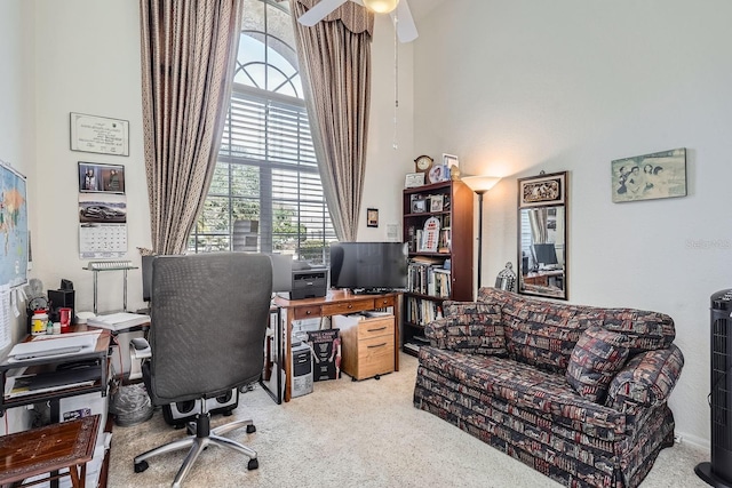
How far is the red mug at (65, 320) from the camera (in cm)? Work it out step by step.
Opposite edges: (65, 307), (65, 332)
True size ~ 15.8 cm
Size in pixels = 332 - 307 = 25 px
Focal length ~ 360 px
Distance from the camera = focal length * true size / size in pixels = 360 * 15.8 / 25 = 227.5 cm
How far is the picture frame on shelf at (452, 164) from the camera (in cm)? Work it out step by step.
Opposite edges: (450, 153), (452, 179)
True size ~ 26.9 cm
Size in pixels = sqrt((452 - 450)**2 + (179 - 153)**2) = 26 px
Distance from the camera = focal length * true size / size in pixels = 360 * 26.9 / 26 = 372.5 cm
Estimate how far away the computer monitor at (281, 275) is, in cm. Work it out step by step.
Opposite edges: (281, 253), (281, 292)
True size ~ 32.7 cm
Size in pixels = 292 - 253 = 39 px
Distance from the camera = focal length * true size / size in pixels = 360 * 32.7 / 39 = 301.8 cm
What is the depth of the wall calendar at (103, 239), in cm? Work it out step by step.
Opposite edges: (78, 241), (127, 241)
True size ~ 37.5 cm
Size in pixels = 127 - 78 = 49 px
Distance from the camera = focal length * true size / size in pixels = 360 * 37.5 / 49 = 275.5 cm
